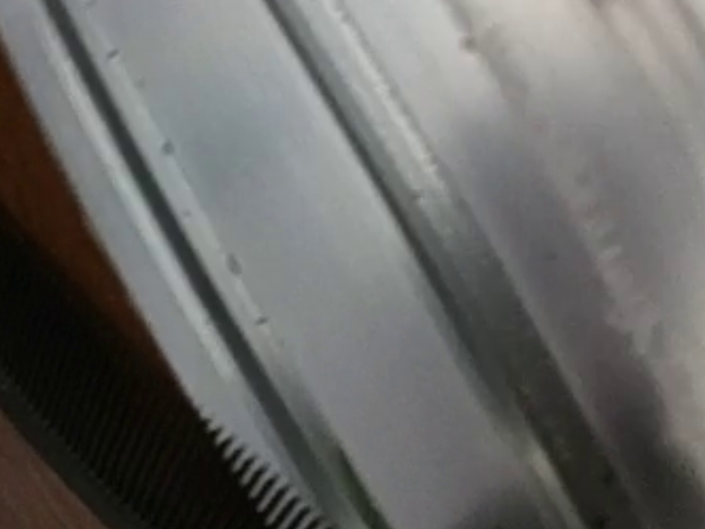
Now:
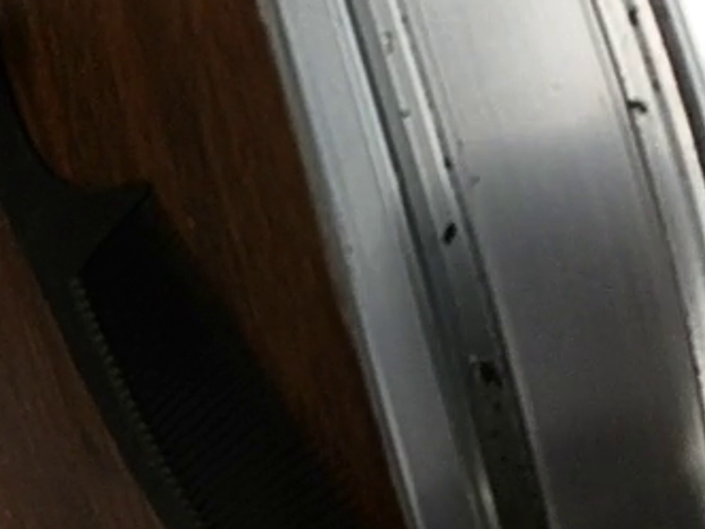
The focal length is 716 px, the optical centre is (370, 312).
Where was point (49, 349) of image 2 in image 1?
out of view
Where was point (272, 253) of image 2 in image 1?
[39, 212]
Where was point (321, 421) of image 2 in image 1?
[114, 350]
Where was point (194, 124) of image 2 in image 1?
out of view
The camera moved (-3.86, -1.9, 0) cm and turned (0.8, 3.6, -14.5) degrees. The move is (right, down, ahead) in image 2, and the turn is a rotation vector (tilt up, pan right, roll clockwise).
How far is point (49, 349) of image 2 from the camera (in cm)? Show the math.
Match in image 1: out of view, so can't triangulate
Depth by eye ~ 12.2 cm
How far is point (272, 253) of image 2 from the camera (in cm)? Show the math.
Match in image 1: (39, 212)
Lens distortion: too large to triangulate
Depth by eye ~ 9.9 cm
